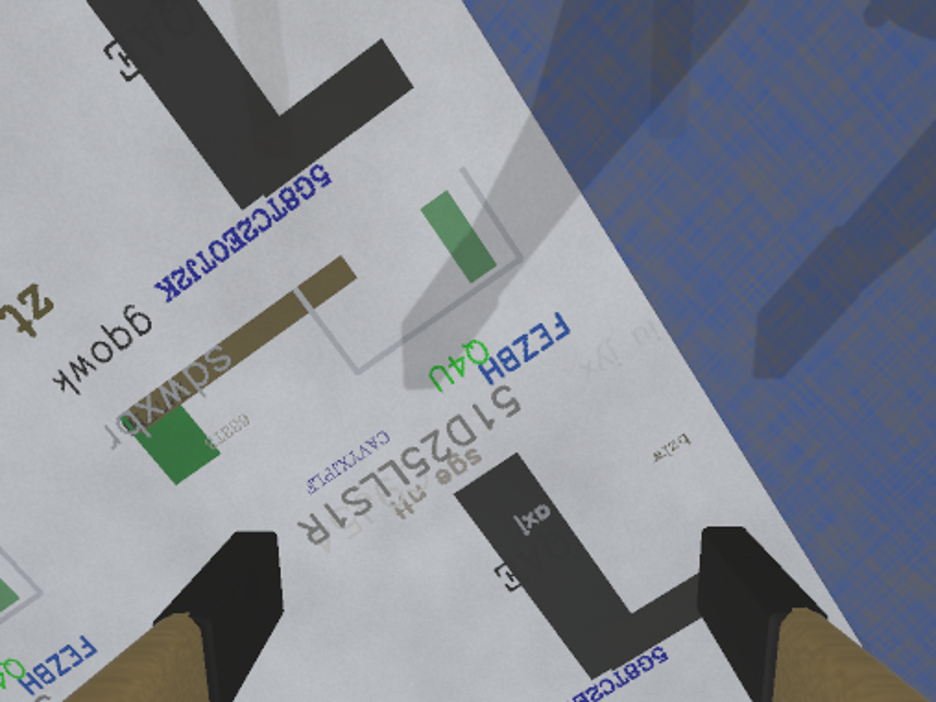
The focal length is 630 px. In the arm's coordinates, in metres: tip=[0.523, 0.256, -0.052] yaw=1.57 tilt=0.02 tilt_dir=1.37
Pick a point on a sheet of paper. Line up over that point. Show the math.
Sheet of paper: at (324, 372)
Spot straight below the gripper: (484, 478)
Gap right in the picture: about -0.037 m
Gap up in the picture: about 0.027 m
Picture right, in the arm's axes = (cos(yaw), sin(yaw)) = (cos(1.57), sin(1.57)) = (0.001, 1.000)
Picture up, in the arm's axes = (-sin(yaw), cos(yaw)) = (-1.000, 0.001)
Move = gap right * picture right + gap up * picture up = -0.037 * (0.001, 1.000) + 0.027 * (-1.000, 0.001) = (-0.027, -0.037) m
Goal = tip + move = (0.523, 0.256) + (-0.027, -0.037) = (0.496, 0.219) m
Distance to move = sqrt((-0.027)^2 + (-0.037)^2) = 0.046 m
Lined up before moving (within 0.02 m)? 0.046 >= 0.02, so no
